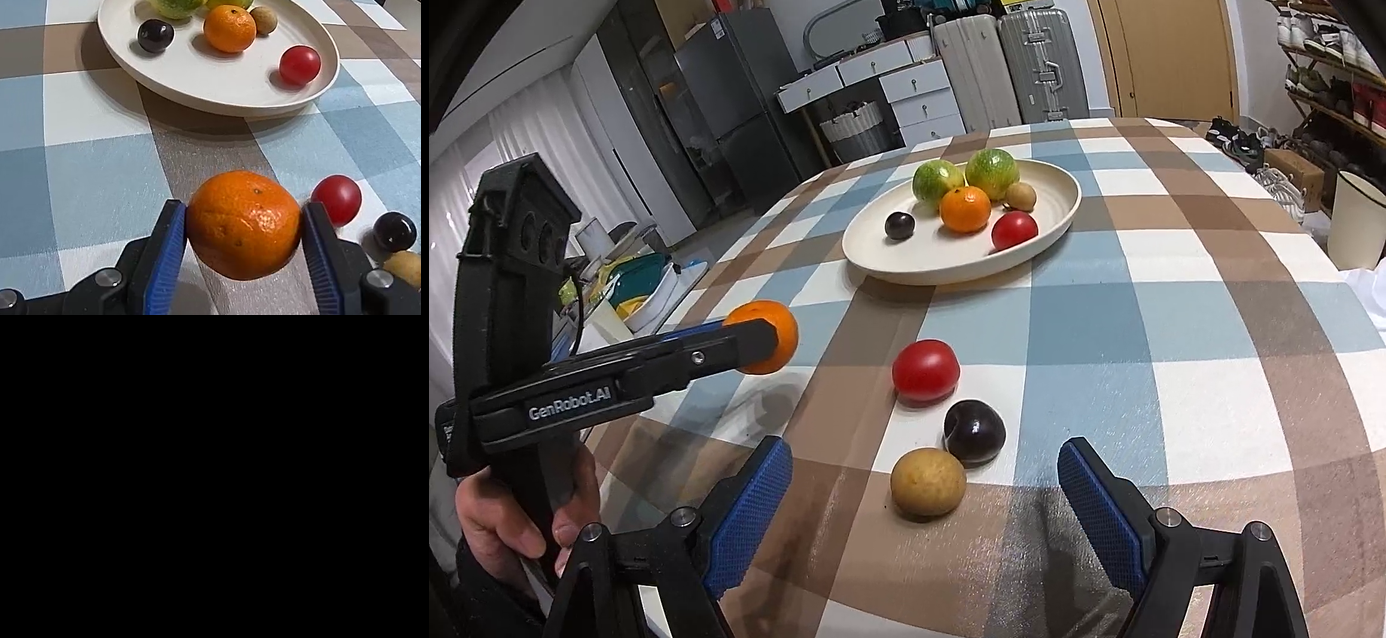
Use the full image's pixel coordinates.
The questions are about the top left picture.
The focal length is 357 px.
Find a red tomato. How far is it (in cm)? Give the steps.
Location: (299, 65)
Opposite edges: (289, 84), (309, 47)
Size in the image = √((309 − 289)² + (84 − 47)²) = 42 px
Physical size ≈ 3.6 cm
Distance = focal length × physical size / size in the image = 357 × 3.6 / 42 = 30.6 cm
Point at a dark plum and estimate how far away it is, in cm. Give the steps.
Location: (154, 36)
Opposite edges: (148, 52), (161, 20)
Size in the image = √((161 − 148)² + (52 − 20)²) = 35 px
Physical size ≈ 2.8 cm
Distance = focal length × physical size / size in the image = 357 × 2.8 / 35 = 28.6 cm
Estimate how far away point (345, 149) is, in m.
0.281
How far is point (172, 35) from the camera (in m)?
0.284
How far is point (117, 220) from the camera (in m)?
0.185
